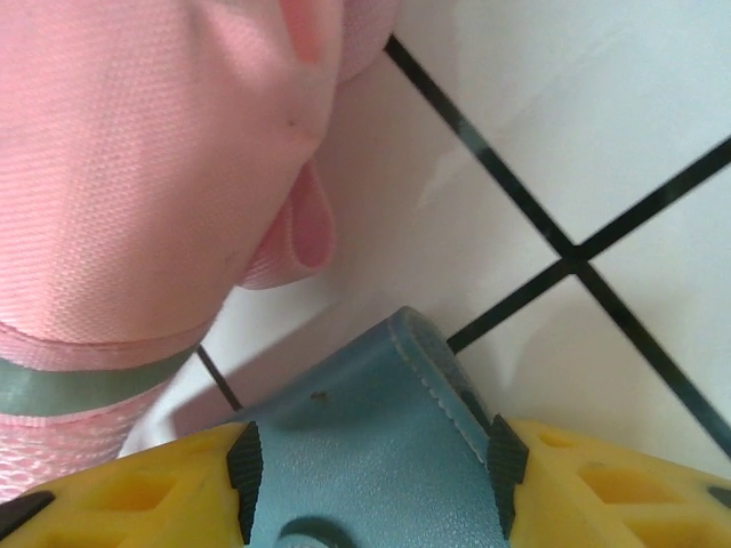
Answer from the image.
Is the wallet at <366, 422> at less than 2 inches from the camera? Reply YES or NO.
NO
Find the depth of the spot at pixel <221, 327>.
5.3 inches
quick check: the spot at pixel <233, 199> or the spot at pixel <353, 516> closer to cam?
the spot at pixel <233, 199>
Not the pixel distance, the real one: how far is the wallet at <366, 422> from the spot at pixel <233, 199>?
2.3 inches
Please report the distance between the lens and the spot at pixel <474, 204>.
3.9 inches
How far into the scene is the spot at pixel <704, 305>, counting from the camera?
3.3 inches
